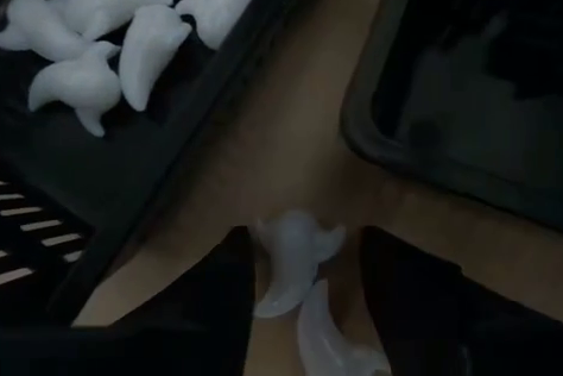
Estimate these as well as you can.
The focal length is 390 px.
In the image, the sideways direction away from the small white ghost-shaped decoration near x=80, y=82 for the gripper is right.
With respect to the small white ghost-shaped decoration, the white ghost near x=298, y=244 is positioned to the right in the frame.
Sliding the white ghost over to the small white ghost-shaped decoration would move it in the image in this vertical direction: up.
